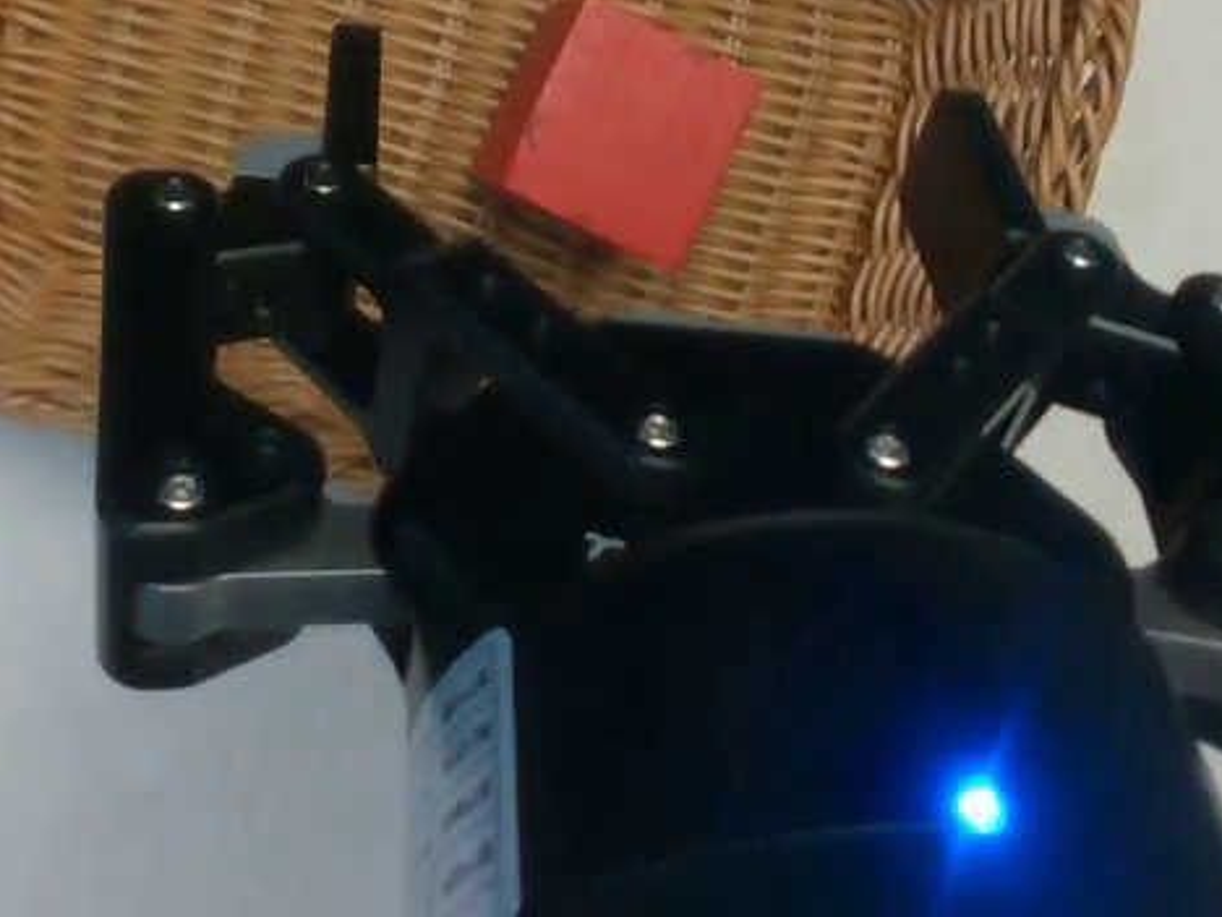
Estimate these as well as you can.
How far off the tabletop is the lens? 43.2 centimetres
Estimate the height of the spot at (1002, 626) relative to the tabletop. 33.0 centimetres
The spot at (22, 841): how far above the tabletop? 0.0 centimetres
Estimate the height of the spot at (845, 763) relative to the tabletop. 33.8 centimetres
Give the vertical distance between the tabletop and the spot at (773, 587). 32.5 centimetres
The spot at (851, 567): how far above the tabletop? 32.5 centimetres
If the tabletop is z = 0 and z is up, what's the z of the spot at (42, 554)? 0.0 centimetres
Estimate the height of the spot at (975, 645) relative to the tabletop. 33.1 centimetres
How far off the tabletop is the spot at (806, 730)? 33.6 centimetres
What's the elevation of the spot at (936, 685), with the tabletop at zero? 33.4 centimetres
